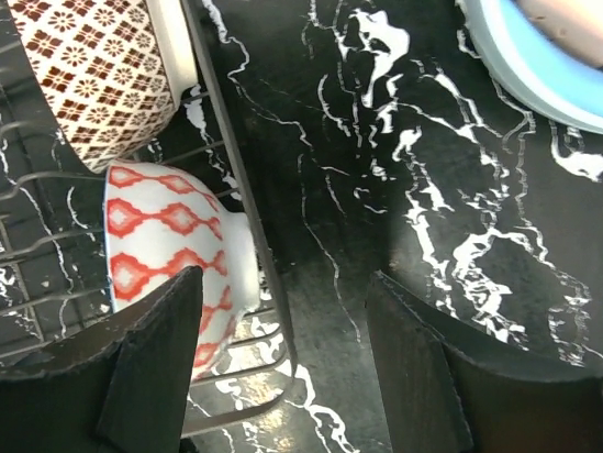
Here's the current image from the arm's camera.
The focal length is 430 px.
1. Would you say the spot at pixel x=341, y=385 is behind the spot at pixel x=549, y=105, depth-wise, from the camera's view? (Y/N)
Y.
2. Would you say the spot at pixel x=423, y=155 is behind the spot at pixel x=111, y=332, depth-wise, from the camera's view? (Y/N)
Y.
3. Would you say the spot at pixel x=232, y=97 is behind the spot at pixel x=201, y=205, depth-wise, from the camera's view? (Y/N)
Y.
